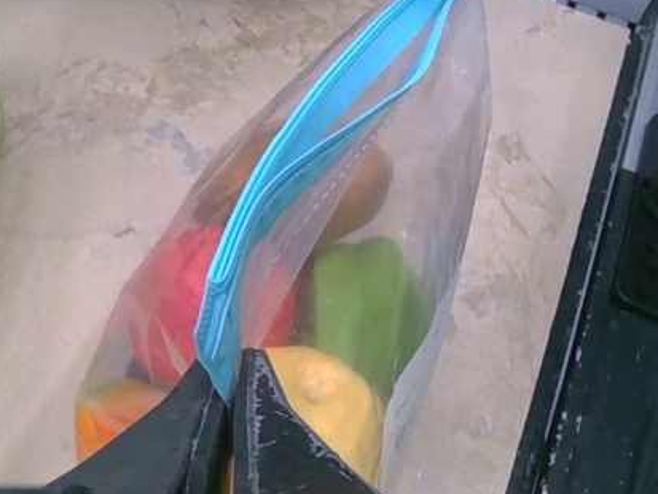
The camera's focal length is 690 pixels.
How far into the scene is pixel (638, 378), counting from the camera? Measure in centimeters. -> around 40 cm
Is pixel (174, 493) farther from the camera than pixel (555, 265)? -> no
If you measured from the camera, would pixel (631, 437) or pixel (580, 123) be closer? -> pixel (631, 437)
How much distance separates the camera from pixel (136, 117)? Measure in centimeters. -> around 47 cm
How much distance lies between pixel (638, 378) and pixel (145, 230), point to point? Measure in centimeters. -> around 30 cm
